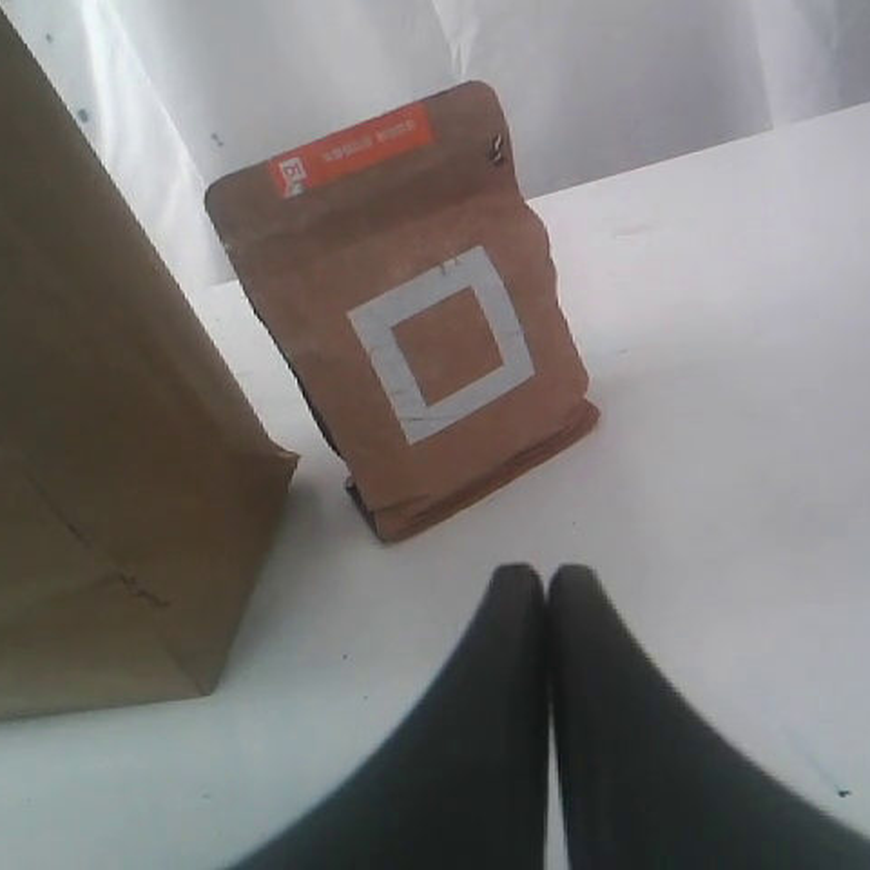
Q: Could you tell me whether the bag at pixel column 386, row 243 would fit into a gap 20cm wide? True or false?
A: True.
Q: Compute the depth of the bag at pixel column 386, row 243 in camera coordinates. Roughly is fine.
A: 38cm.
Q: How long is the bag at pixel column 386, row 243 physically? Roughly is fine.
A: 18cm.
